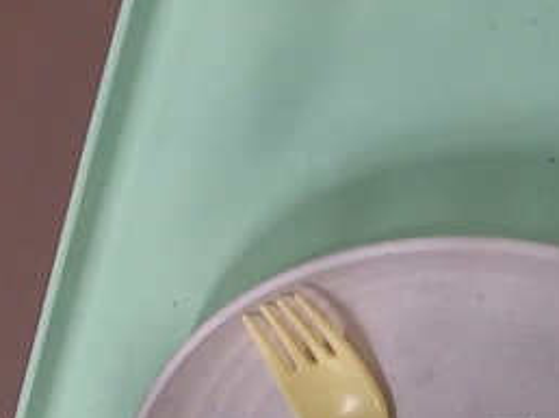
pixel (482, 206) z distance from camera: 21.6 centimeters
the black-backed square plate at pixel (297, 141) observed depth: not in view
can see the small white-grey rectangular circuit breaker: no
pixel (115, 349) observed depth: 26.2 centimeters
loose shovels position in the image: no loose shovels visible
